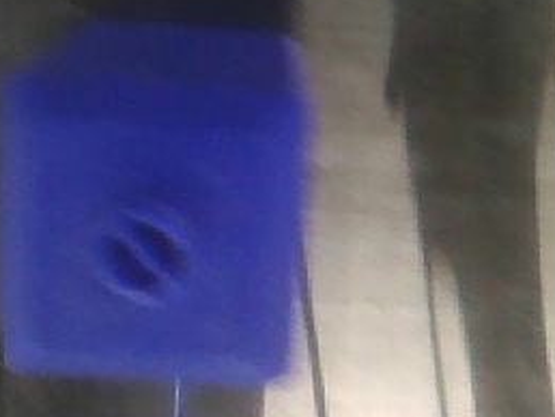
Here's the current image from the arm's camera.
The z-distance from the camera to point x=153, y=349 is 16.0 cm.
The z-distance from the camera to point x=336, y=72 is 22.4 cm.
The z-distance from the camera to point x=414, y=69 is 22.4 cm.
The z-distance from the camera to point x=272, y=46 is 20.8 cm.
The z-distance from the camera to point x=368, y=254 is 23.4 cm.
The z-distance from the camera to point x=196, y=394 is 24.1 cm.
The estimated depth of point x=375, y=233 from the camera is 23.3 cm.
